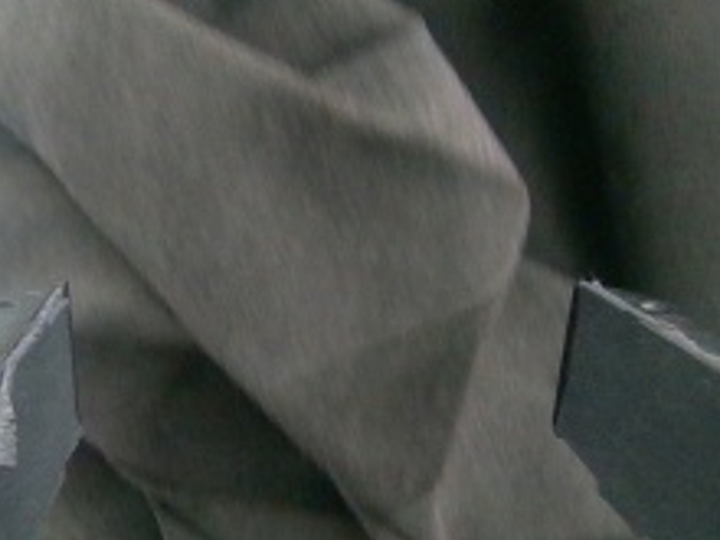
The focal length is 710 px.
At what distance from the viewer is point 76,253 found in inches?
5.32

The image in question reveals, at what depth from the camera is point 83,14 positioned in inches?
4.42

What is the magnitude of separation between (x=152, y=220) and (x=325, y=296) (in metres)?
0.033

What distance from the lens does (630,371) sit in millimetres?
96

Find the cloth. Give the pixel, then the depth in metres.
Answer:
[289,220], 0.118 metres

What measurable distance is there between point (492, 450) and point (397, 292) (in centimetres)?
4.9

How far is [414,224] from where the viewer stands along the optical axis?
0.377 ft

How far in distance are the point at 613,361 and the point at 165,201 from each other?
0.073 m

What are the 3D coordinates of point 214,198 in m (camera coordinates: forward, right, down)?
(0.119, -0.025, -0.012)

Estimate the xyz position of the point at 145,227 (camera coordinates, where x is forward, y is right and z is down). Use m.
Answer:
(0.121, -0.037, -0.008)

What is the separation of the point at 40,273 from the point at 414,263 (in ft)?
0.254

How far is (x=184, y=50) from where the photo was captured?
0.371ft

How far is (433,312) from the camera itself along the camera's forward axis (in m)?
0.118

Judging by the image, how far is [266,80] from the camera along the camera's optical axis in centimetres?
11.4

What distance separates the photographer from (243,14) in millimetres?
115
